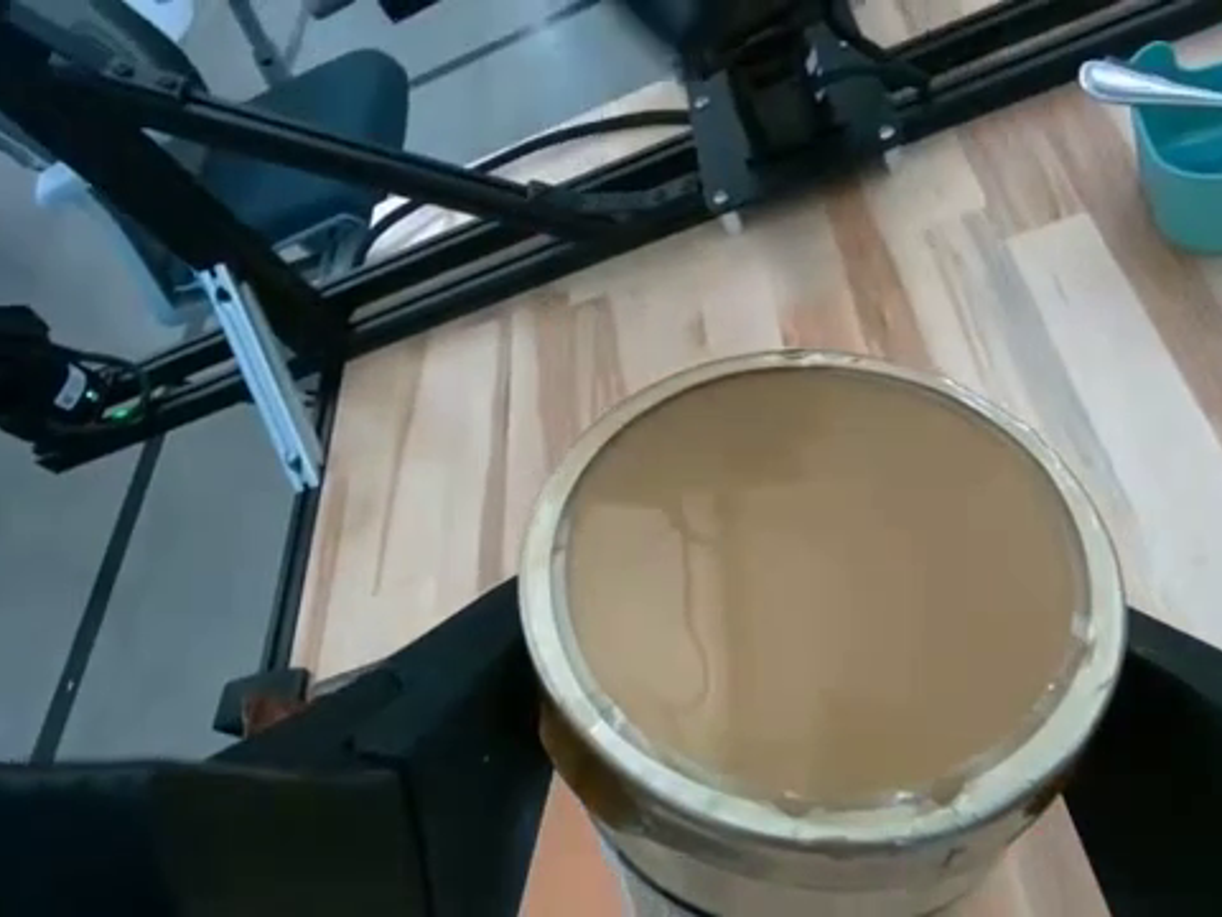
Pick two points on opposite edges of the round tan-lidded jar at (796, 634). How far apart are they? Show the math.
True size ≈ 5.6 cm
Edge pixels: (525, 634), (1123, 634)
Size in the image = 1123 − 525 = 598 px
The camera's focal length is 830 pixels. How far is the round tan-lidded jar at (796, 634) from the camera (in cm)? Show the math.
Depth = focal length × true size ÷ size in the image = 830 × 5.6 ÷ 598 = 7.8 cm
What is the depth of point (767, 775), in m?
0.07
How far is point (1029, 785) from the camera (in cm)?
6.7
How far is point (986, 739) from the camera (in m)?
0.07
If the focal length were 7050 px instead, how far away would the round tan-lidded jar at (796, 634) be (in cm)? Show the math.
Depth = focal length × true size ÷ size in the image = 7050 × 5.6 ÷ 598 = 66.0 cm
